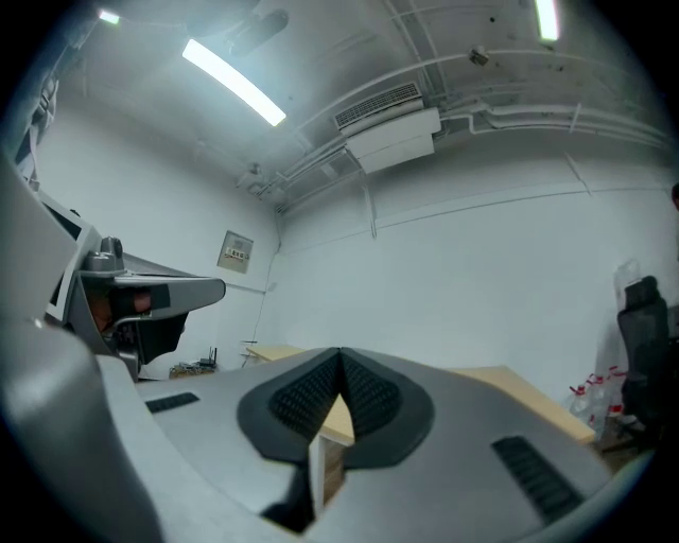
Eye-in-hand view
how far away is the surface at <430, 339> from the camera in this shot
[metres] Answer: 1.065 m.
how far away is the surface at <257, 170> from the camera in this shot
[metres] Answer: 1.524 m.
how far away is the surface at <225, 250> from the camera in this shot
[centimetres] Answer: 171.7 cm.
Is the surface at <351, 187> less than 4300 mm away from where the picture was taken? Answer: Yep.
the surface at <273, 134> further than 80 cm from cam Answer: Yep.
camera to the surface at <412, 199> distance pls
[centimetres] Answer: 144.5 cm.
